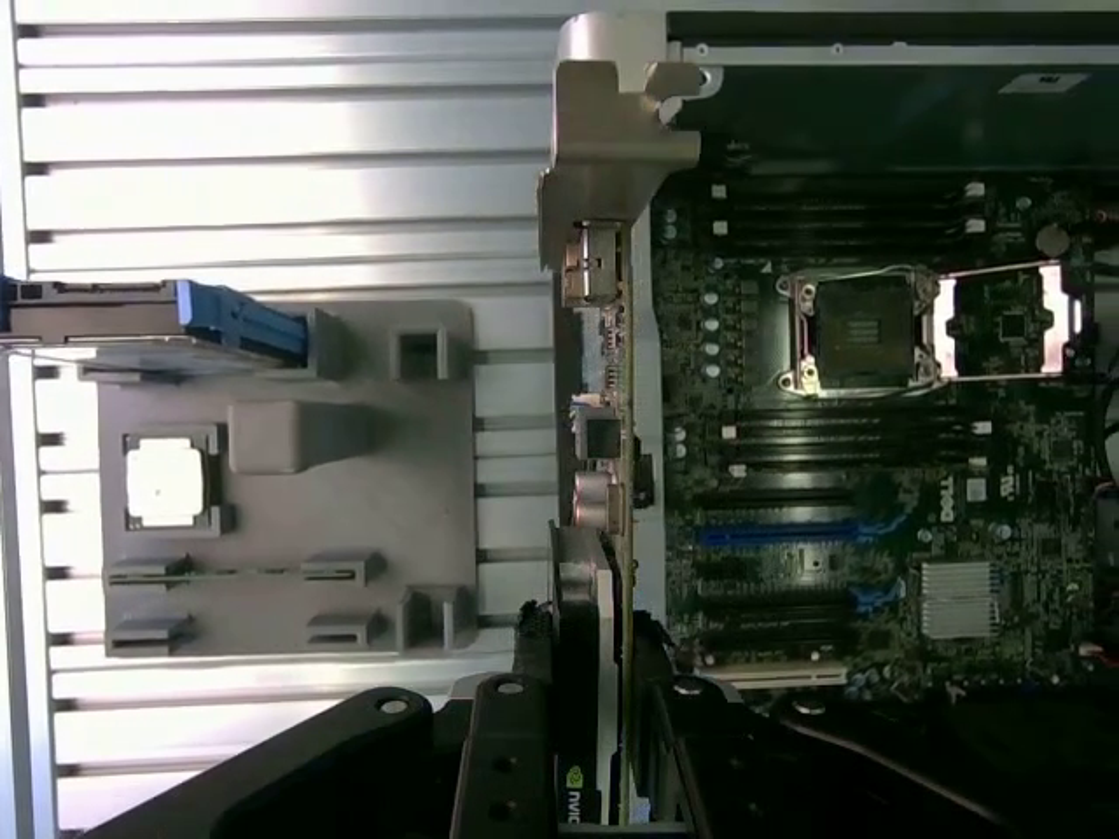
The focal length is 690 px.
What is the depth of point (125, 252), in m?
0.407
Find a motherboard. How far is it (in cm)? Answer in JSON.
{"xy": [883, 479], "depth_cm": 40.2}
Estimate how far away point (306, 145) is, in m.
0.407
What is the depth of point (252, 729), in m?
0.410
